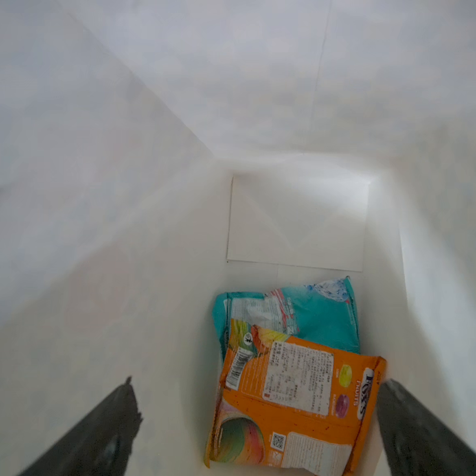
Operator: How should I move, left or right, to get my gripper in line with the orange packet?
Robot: right
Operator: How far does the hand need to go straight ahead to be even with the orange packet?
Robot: 9.7cm
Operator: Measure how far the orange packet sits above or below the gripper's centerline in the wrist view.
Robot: 14.4cm down
